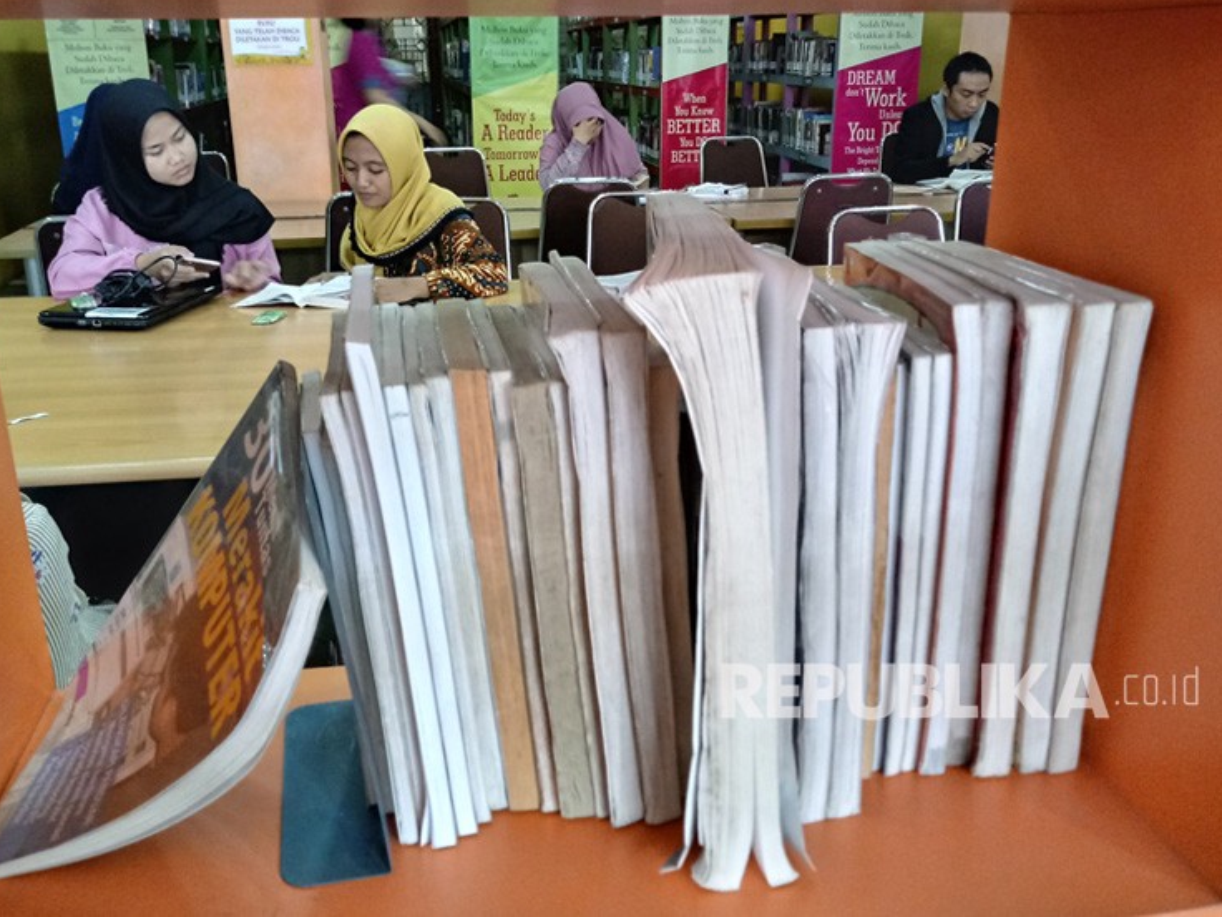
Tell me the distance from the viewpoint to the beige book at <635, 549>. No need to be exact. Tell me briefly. The beige book at <635, 549> is at a depth of 0.71m.
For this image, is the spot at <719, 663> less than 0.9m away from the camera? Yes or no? Yes.
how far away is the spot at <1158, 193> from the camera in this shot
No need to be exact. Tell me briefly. The spot at <1158, 193> is at a depth of 0.73m.
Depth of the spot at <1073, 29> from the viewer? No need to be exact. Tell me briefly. The depth of the spot at <1073, 29> is 0.77m.
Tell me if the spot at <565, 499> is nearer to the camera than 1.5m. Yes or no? Yes.
